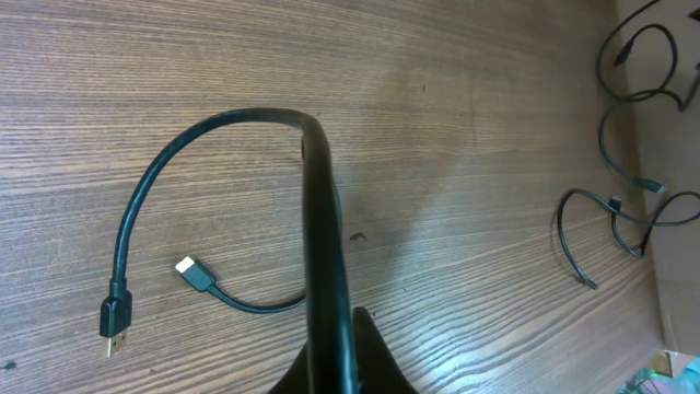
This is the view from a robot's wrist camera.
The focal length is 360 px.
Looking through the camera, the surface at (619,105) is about 65cm away.
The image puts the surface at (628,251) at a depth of 63cm.
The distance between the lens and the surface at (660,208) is 66cm.
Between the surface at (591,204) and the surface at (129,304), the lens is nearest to the surface at (129,304).
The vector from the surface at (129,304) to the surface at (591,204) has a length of 63cm.
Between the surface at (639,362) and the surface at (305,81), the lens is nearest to the surface at (305,81).
